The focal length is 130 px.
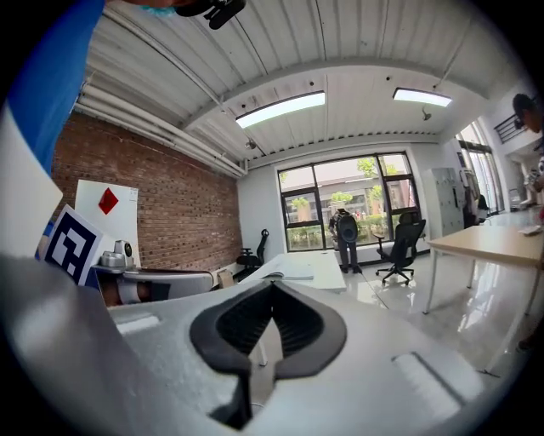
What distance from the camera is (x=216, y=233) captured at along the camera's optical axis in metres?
2.555

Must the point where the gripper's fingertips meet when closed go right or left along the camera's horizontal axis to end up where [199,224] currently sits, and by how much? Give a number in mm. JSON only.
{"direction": "left", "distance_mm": 1354}

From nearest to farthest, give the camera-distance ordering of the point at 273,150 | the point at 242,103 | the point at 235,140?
the point at 242,103, the point at 235,140, the point at 273,150

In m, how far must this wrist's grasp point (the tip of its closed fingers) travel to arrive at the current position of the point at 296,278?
0.688

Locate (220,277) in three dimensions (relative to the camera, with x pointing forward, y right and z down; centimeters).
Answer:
(227.0, -102.6, 115.5)

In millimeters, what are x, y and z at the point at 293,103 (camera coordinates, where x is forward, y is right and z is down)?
(1276, 256, -1429)

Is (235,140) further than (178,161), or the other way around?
(235,140)

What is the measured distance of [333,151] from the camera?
2700 mm

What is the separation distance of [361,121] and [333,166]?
1.281 m

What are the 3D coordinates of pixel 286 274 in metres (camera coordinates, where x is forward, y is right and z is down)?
(0.771, 0.081, 0.359)

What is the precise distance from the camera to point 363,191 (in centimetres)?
275.5

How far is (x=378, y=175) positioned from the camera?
102.66 inches

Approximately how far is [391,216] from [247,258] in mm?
3513

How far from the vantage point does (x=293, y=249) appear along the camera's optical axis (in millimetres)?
3288

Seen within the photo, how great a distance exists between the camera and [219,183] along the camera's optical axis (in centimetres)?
282.2

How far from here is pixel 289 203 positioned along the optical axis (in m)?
3.361

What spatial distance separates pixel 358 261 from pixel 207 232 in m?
3.257

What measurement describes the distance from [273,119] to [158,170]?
2069mm

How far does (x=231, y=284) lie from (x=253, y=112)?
9.854ft

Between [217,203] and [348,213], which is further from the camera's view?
[217,203]

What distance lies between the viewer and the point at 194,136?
74.73 inches

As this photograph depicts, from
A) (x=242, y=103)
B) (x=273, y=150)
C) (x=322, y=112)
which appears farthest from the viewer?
(x=273, y=150)

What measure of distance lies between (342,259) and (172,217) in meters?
2.993

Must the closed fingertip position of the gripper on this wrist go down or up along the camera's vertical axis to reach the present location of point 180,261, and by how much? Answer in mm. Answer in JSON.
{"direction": "down", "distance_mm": 637}

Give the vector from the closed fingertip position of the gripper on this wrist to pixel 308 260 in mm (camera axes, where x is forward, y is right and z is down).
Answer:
(961, 319, 315)

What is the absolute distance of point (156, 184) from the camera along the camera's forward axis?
4.808 feet

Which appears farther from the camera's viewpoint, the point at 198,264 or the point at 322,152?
the point at 322,152
